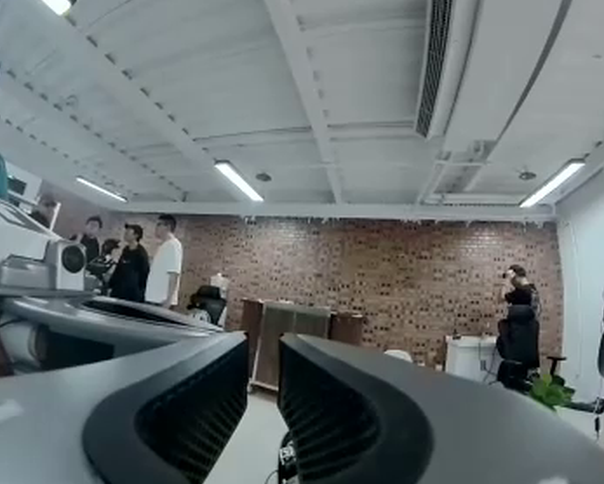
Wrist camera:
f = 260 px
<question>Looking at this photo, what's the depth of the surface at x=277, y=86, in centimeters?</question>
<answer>~218.2 centimeters.</answer>
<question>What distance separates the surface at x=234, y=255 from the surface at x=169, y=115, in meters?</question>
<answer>~2.654 meters.</answer>
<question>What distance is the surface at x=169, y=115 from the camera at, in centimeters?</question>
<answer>~265.1 centimeters.</answer>
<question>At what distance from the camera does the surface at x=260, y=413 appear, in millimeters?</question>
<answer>~2333 millimeters.</answer>
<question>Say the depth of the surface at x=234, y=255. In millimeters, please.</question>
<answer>~4633 millimeters.</answer>
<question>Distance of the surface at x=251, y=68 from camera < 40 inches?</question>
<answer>No.</answer>
